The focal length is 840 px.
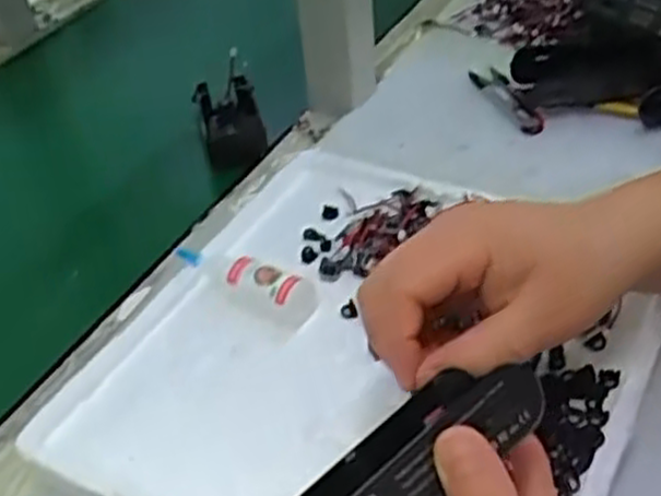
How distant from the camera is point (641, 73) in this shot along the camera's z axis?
604mm

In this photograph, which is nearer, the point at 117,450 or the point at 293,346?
the point at 117,450

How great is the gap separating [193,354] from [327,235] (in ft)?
0.37

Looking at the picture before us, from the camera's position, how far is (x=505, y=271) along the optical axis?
1.047ft

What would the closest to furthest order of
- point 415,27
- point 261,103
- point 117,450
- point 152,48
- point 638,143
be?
point 117,450 < point 638,143 < point 261,103 < point 415,27 < point 152,48

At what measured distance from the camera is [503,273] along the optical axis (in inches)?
12.56

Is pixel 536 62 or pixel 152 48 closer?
pixel 536 62

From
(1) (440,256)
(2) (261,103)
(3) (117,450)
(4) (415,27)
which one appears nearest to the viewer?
(1) (440,256)

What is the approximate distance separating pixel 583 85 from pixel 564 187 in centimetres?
9.4

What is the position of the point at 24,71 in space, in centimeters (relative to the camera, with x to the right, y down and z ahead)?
(-28.3, -16.2, 80.5)

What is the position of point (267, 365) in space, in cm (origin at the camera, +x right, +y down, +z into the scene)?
(-3.3, 6.1, 43.3)

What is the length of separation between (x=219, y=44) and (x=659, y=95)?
0.69 meters

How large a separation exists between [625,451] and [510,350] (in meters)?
0.10

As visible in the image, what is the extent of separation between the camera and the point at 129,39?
0.95 m

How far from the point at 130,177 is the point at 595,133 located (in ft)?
1.17

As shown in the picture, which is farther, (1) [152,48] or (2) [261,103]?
(1) [152,48]

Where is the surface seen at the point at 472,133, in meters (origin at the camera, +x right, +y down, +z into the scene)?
(0.102, -0.082, 0.605)

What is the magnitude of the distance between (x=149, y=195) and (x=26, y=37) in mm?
234

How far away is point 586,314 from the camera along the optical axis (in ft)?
1.07

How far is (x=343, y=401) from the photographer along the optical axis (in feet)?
1.34

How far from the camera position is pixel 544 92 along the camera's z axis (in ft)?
1.96

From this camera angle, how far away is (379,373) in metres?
0.42

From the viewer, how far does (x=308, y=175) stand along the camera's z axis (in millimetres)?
549
